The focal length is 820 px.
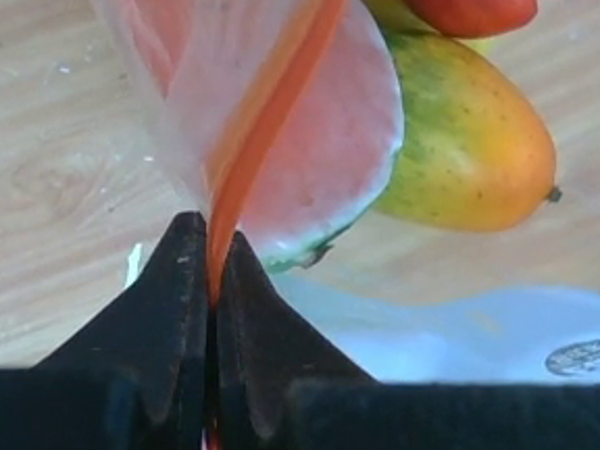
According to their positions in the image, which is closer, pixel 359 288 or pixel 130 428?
pixel 130 428

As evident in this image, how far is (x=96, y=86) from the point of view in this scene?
0.347 metres

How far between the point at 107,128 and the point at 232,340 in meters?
0.278

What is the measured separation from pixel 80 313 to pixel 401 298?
16.3cm

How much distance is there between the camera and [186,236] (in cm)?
13.4

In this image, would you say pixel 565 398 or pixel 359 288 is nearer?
pixel 565 398

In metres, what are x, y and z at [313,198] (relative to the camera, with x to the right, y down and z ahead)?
(0.003, -0.006, 0.179)

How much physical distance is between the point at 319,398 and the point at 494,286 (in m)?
0.429

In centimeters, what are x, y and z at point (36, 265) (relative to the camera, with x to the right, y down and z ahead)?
(-11.8, 1.8, 35.7)

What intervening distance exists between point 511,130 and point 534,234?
21.5 cm

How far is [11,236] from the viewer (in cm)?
35.0

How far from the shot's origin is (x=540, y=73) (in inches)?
16.87

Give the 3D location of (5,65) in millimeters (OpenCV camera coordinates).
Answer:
(-125, -67, 330)

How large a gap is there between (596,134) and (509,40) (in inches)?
3.03

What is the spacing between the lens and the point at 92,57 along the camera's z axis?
0.343 meters

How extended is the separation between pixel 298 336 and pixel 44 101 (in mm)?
277

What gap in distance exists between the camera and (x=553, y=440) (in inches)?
1.37

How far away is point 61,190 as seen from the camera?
35.3 centimetres

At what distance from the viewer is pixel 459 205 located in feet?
0.819

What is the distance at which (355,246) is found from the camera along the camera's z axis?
16.28 inches
